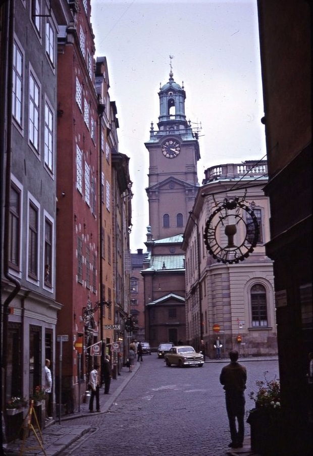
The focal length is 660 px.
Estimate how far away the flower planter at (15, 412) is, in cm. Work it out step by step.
Endpoints: (6, 411), (23, 411)
True span ≈ 35.8 cm
Span in the image = 23 − 6 = 17 px
Depth = focal length × true span ÷ span in the image = 660 × 35.8 ÷ 17 = 1389.9 cm
